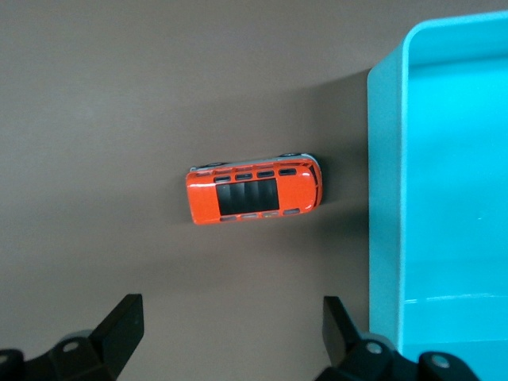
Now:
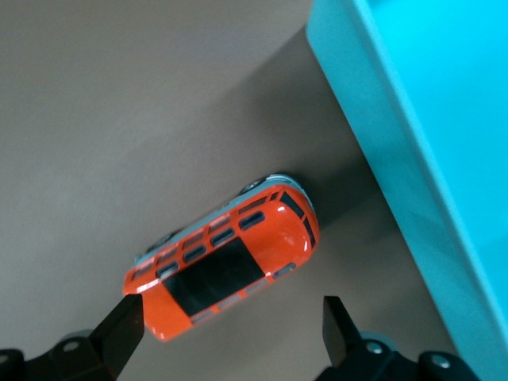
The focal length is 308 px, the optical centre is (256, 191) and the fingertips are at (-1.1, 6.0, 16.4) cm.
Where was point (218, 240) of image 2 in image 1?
[262, 175]
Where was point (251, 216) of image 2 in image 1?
[287, 169]
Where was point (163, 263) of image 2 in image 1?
[220, 175]
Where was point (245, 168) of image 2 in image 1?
[289, 142]
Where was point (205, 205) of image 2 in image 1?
[252, 154]
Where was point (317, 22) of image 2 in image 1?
[378, 73]
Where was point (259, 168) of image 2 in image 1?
[299, 146]
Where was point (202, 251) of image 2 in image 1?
[249, 177]
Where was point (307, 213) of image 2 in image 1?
[319, 185]
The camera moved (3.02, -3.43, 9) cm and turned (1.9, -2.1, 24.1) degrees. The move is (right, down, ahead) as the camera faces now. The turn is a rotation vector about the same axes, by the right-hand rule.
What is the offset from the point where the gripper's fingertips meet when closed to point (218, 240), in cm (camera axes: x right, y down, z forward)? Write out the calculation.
Same point in image 1: (262, 175)
Lens distortion: small
Without the rotation = (262, 175) rotated by (-1.9, 2.1, -24.1) degrees = (268, 182)
Shift in y = 182 - 240 = -58 px
Pixels from centre = 182 - 191 = -9 px
Depth = (focal length × move down - pixels from centre × move ahead) / shift = (308 × (-3.43) - (-9) × 9) / (-58) = (-1056.44 - (-81)) / (-58) = -975.44 / (-58) = 16.8 cm
Right of the camera = (x - centre x) × depth / focal length = (218 - 256) × 16.8 / 308 = -2.1 cm
Down from the camera = (y - centre y) × depth / focal length = (240 - 191) × 16.8 / 308 = 2.7 cm
From the fingertips = (right, down, depth) - fingertips = (-2.1, 2.7, 16.8) - (-1.1, 6.0, 16.4) = (-1.0, -3.3, 0.4) cm
Is that point where the fingertips would close? no
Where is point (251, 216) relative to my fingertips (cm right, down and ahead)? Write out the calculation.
Same point in image 1: (287, 169)
Lens distortion: small
Without the rotation = (287, 169) rotated by (-1.9, 2.1, -24.1) degrees = (288, 166)
Shift in y = 166 - 216 = -50 px
Pixels from centre = 166 - 191 = -25 px
Depth = (focal length × move down - pixels from centre × move ahead) / shift = (308 × (-3.43) - (-25) × 9) / (-50) = (-1056.44 - (-225)) / (-50) = -831.44 / (-50) = 16.6 cm
Right of the camera = (x - centre x) × depth / focal length = (251 - 256) × 16.6 / 308 = -0.3 cm
Down from the camera = (y - centre y) × depth / focal length = (216 - 191) × 16.6 / 308 = 1.3 cm
From the fingertips = (right, down, depth) - fingertips = (-0.3, 1.3, 16.6) - (-1.1, 6.0, 16.4) = (0.8, -4.7, 0.2) cm
Is that point where the fingertips would close? no
